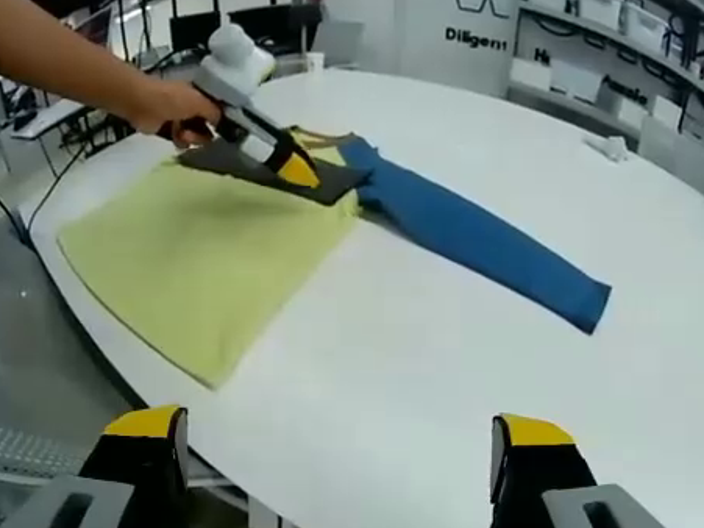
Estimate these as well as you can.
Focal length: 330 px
Say the depth of the white round table at (x=514, y=389).
Answer: 216 mm
Give me the depth of the blue sleeve at (x=483, y=241).
Answer: 343 mm
How far from the blue sleeve at (x=483, y=241) is the spot at pixel (x=261, y=403)?
Answer: 274 mm
the depth at the spot at pixel (x=322, y=461)?
Answer: 179 mm
Which of these is closer to the viewer: the spot at pixel (x=392, y=420) or the spot at pixel (x=175, y=222)?
Answer: the spot at pixel (x=392, y=420)
Which is the more faraway one, the spot at pixel (x=512, y=480) or the spot at pixel (x=219, y=397)?
Answer: the spot at pixel (x=219, y=397)
Depth reading at the spot at pixel (x=353, y=430)?
Answer: 195 mm
What is the true 3D distance from the white round table at (x=514, y=389) to the spot at pixel (x=512, y=480)?
Answer: 175 mm
